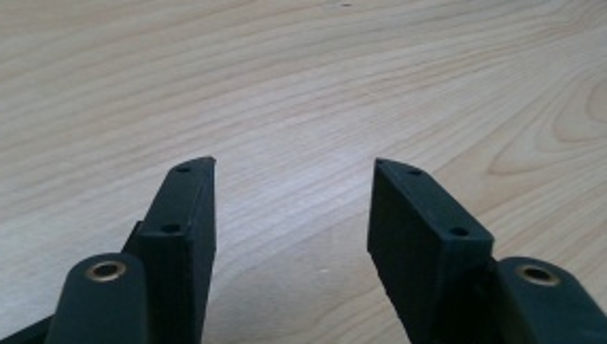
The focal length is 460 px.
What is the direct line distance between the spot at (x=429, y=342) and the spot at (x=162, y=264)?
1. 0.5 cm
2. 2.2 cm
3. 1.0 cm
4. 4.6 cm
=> 4
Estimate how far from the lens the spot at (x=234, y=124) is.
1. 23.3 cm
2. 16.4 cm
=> 2
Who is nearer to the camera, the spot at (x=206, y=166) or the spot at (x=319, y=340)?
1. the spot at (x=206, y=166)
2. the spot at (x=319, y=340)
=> 1
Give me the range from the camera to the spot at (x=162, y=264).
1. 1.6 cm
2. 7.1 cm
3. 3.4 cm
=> 2
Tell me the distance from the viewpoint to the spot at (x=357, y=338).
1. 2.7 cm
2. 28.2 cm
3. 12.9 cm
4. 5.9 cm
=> 3
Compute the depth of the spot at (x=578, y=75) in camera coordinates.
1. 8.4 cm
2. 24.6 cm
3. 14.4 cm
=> 2
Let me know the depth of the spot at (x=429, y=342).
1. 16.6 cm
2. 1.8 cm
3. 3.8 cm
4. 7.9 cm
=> 4
